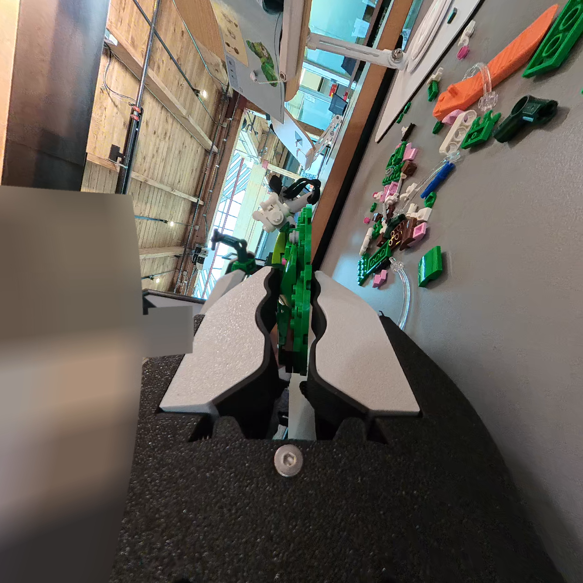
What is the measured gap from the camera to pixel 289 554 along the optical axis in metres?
0.038

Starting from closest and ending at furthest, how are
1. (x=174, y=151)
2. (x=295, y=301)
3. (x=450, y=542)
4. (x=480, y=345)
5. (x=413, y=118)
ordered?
(x=450, y=542) < (x=480, y=345) < (x=295, y=301) < (x=413, y=118) < (x=174, y=151)

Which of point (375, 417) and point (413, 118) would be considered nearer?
point (375, 417)

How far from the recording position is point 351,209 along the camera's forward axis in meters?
0.401

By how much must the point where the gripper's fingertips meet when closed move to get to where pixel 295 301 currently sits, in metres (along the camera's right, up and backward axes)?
(0.001, -0.015, 0.028)

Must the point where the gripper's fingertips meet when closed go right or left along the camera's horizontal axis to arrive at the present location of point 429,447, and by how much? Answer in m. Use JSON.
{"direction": "right", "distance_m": 0.031}

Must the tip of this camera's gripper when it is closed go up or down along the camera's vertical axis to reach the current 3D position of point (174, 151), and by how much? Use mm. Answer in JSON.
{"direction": "up", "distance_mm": 2616}

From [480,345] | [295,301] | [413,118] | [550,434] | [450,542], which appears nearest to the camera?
[450,542]

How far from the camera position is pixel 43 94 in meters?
1.628

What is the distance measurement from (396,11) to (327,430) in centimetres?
65.8

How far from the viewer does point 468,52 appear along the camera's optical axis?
179 millimetres

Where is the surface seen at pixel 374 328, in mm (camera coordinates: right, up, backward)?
(30, -13, -88)

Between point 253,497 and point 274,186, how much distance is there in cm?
59.7

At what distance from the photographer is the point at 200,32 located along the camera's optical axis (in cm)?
40.0

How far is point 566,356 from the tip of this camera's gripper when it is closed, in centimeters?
11.0

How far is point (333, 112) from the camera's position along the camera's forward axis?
466.5 cm

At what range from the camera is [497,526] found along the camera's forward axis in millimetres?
44

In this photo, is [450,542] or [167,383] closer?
[450,542]

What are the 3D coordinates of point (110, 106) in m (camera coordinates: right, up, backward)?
(-2.238, 2.291, -3.023)

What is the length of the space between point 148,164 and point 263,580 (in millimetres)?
5109

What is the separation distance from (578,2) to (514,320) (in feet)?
0.406

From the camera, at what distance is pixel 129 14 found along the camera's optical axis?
9.296 feet

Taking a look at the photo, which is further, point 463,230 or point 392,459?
point 463,230

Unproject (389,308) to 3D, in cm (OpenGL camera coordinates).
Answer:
(6.5, -1.2, -16.2)

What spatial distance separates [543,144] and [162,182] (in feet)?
18.002

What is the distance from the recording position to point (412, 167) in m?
0.198

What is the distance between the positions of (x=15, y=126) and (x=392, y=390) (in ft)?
8.914
